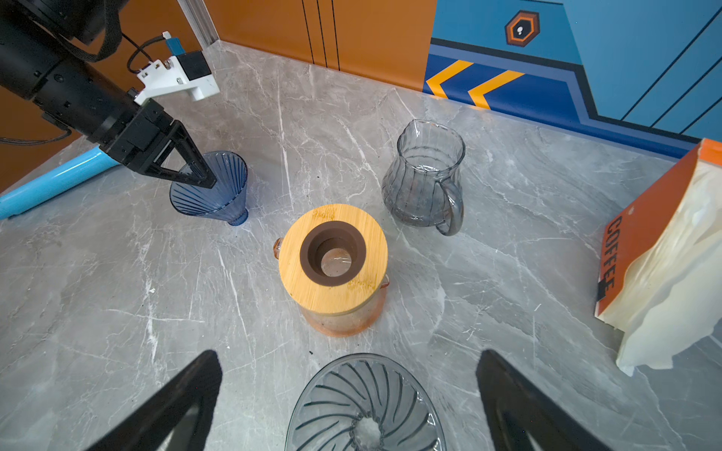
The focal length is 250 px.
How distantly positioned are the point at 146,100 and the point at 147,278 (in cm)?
21.8

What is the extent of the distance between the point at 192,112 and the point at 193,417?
0.585 meters

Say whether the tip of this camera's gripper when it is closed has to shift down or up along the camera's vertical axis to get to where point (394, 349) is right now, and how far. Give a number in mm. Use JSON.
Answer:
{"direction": "down", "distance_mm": 84}

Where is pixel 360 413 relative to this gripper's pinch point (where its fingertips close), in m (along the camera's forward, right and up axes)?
(0.142, 0.009, -0.121)

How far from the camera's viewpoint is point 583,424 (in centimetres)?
23.4

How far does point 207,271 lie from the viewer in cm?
34.0

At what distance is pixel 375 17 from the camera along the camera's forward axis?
472mm

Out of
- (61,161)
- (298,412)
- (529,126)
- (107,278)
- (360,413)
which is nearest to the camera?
(298,412)

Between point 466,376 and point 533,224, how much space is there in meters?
0.206

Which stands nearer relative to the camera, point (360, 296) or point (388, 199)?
point (360, 296)

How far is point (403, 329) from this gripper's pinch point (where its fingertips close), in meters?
0.211

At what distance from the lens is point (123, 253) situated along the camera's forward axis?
0.364 meters

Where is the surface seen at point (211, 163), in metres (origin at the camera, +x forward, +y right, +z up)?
(0.340, -0.189, 0.068)

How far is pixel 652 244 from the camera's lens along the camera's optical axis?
22.8cm

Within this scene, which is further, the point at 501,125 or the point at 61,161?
the point at 61,161

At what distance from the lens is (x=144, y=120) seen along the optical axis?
9.73 inches

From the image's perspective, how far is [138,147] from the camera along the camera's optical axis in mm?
249

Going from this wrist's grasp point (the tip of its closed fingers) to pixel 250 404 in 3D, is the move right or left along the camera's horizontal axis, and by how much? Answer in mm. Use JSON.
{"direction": "left", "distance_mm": 104}

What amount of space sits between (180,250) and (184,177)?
11.1 centimetres

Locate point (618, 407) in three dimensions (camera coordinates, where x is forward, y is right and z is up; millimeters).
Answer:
(238, 250, -167)

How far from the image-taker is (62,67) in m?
0.216

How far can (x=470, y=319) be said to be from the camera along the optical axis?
285mm

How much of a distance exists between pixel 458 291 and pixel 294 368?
0.205 meters

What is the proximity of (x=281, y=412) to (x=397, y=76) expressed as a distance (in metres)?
0.566

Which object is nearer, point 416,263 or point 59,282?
point 416,263

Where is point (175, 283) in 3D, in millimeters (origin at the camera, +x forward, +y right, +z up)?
(334, -234, -82)

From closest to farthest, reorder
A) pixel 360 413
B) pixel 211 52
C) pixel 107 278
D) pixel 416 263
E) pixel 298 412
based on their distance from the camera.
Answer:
pixel 298 412, pixel 360 413, pixel 416 263, pixel 107 278, pixel 211 52
